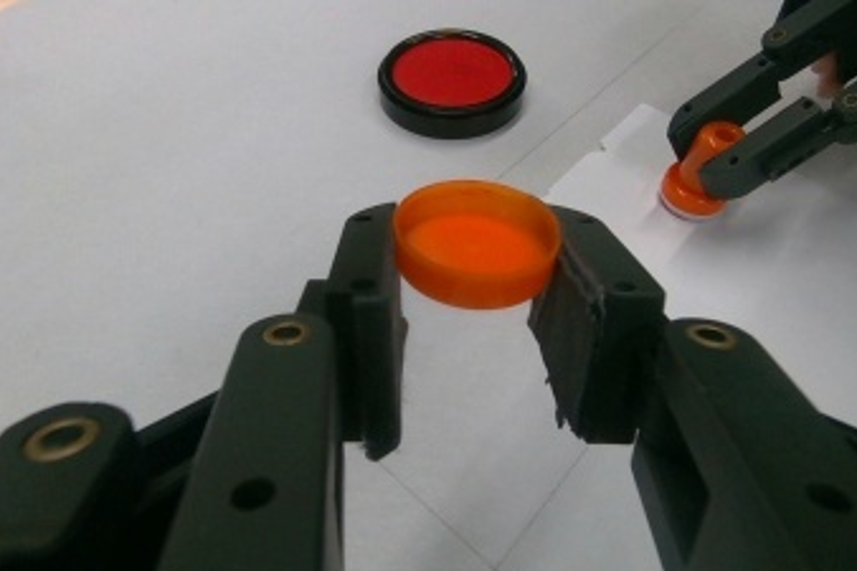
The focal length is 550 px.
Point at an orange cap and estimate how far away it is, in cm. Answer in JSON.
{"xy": [690, 204], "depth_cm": 21.0}
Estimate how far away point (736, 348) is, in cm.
7.6
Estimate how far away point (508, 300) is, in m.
0.098
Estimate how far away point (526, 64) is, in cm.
27.8
